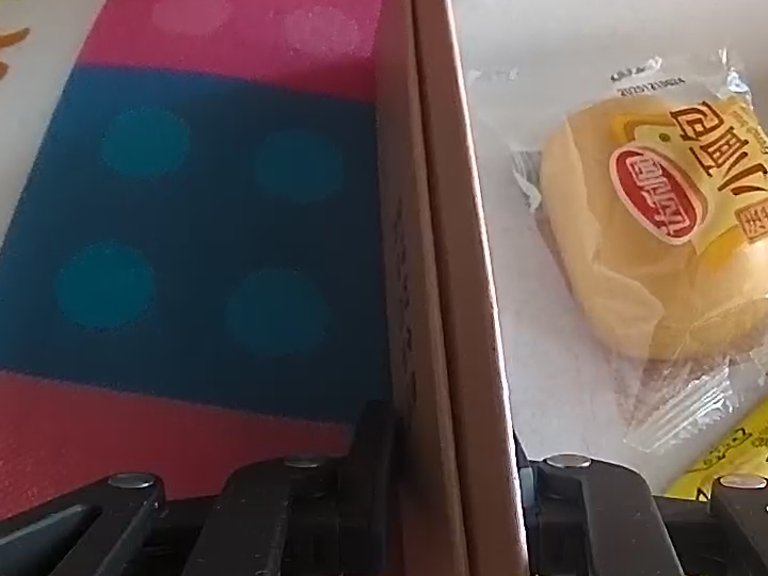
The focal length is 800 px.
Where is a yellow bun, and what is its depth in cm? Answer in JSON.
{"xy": [654, 297], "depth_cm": 17.4}
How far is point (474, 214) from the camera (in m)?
0.12
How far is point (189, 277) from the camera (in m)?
0.18
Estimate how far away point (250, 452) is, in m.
0.16
